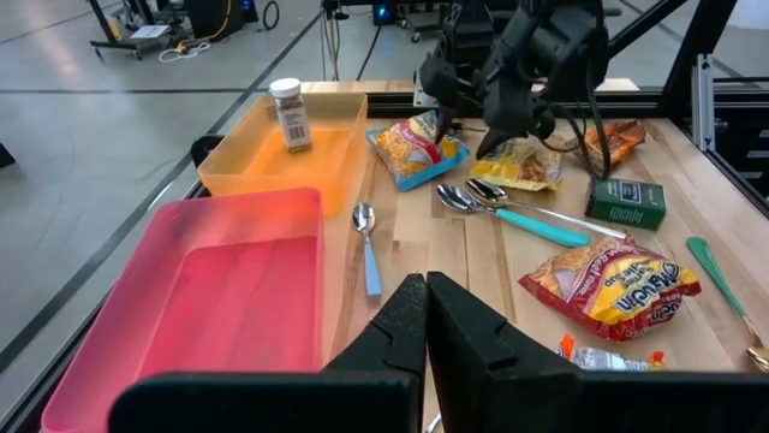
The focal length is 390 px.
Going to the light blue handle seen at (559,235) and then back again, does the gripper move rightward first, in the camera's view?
Yes.
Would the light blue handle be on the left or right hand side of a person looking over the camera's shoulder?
Right.
